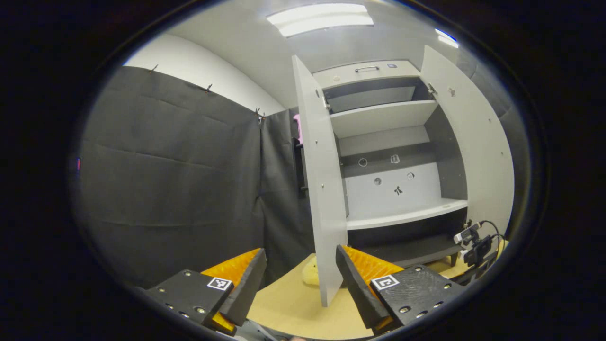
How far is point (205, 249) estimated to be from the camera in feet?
2.137

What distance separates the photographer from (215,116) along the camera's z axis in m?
0.962

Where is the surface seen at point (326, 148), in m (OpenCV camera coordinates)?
(0.061, -0.070, 0.369)

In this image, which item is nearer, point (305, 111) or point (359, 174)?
point (305, 111)

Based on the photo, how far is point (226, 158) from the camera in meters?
0.988

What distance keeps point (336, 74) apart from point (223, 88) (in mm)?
1623

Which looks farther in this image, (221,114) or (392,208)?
(221,114)

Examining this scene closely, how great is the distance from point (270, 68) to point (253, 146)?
1.816m

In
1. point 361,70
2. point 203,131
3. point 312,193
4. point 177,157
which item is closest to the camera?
point 312,193

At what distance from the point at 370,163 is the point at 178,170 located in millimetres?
1016

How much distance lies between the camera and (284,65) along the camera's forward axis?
176.7 centimetres

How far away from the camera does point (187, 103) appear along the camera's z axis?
73.7 cm

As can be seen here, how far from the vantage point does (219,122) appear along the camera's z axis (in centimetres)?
99.3

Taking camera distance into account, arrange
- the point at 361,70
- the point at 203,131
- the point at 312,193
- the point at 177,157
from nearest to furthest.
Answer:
the point at 312,193
the point at 361,70
the point at 177,157
the point at 203,131

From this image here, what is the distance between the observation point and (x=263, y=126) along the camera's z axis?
1053mm

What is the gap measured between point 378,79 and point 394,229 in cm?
77.1

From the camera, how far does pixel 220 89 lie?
55.55 inches

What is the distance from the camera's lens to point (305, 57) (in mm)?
1164

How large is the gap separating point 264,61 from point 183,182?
7.219 ft

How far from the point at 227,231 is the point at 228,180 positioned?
0.392 m

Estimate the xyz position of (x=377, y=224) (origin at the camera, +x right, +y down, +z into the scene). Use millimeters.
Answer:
(243, 191, 426)

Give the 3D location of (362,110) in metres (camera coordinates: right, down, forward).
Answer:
(0.222, -0.261, 0.487)

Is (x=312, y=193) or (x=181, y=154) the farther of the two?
(x=181, y=154)
